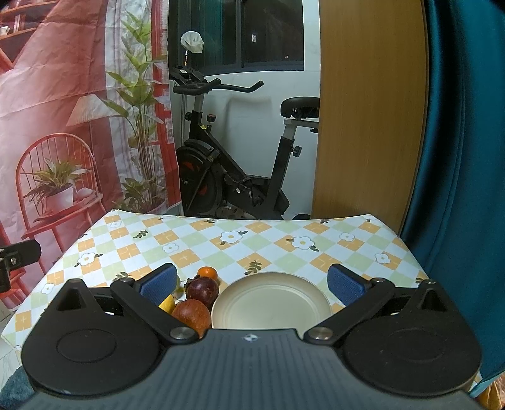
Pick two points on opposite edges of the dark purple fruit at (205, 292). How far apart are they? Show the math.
Physical size ≈ 5.4 cm
Edges: (188, 283), (216, 298)
Size in the image = √((216 − 188)² + (298 − 283)²) = 32 px
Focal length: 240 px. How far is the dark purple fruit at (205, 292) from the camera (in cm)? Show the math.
Distance from the camera = focal length × physical size / size in the image = 240 × 5.4 / 32 = 40.5 cm
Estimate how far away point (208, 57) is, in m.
1.53
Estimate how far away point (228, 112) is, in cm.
148.1
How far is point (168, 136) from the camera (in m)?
1.23
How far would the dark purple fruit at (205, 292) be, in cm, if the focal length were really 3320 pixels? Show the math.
Distance from the camera = focal length × physical size / size in the image = 3320 × 5.4 / 32 = 560.2 cm
